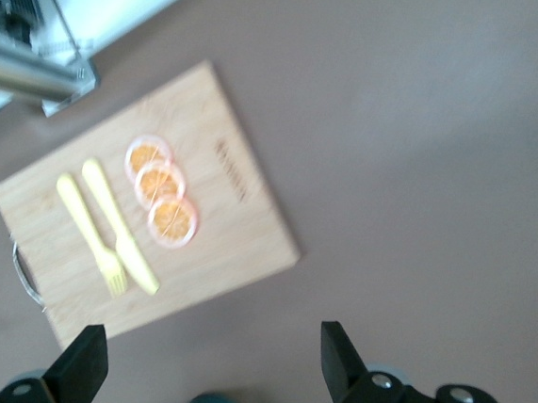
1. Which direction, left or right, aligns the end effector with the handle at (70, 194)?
left
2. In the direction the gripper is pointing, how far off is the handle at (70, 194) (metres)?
0.278 m
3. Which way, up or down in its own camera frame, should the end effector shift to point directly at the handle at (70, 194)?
up
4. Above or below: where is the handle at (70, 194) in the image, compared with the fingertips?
above
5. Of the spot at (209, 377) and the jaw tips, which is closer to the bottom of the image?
the spot at (209, 377)
